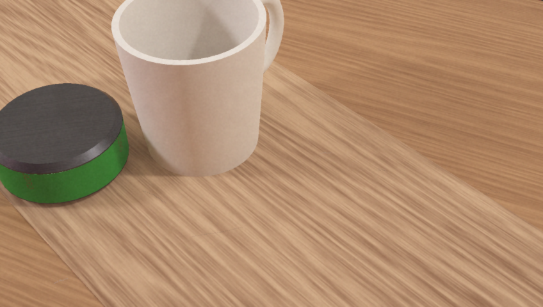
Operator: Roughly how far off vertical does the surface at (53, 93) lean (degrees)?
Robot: 90
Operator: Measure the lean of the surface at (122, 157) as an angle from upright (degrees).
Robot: 0
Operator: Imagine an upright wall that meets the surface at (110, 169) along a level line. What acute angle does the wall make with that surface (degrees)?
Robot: 0
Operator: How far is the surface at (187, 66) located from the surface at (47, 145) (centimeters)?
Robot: 10.9
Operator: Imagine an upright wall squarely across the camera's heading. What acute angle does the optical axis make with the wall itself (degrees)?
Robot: 46
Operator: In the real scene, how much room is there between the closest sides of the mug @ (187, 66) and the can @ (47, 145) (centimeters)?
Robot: 0.9
